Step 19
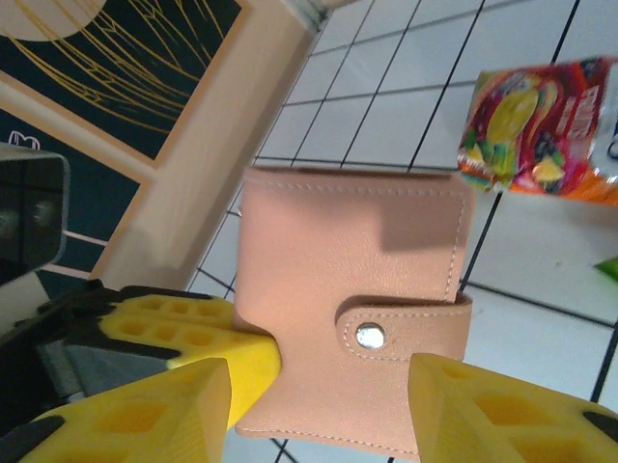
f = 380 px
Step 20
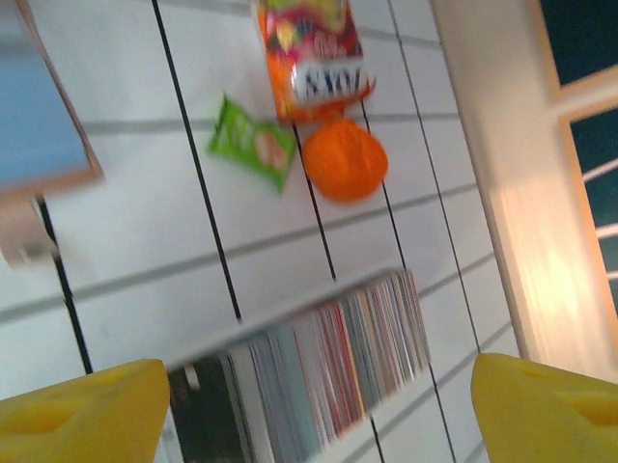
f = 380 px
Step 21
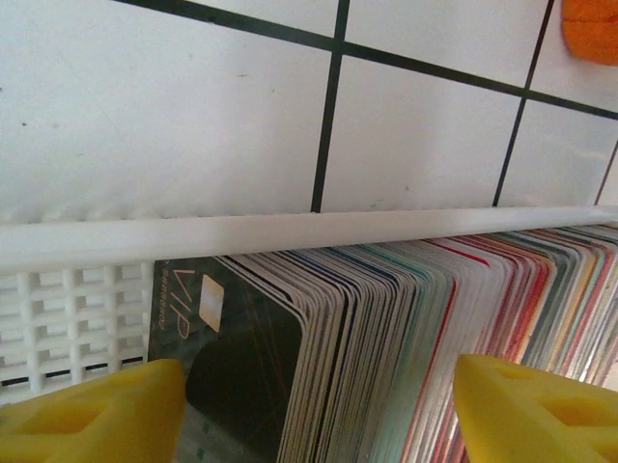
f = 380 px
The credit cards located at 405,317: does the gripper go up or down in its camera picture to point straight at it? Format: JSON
{"estimate": "up"}

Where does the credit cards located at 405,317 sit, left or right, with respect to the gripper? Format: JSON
{"estimate": "right"}

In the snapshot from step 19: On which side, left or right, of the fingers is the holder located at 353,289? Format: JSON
{"estimate": "right"}

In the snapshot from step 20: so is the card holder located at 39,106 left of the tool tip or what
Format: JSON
{"estimate": true}

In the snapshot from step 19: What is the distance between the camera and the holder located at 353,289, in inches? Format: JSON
{"estimate_in": 5.0}

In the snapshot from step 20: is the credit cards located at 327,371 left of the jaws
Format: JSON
{"estimate": false}

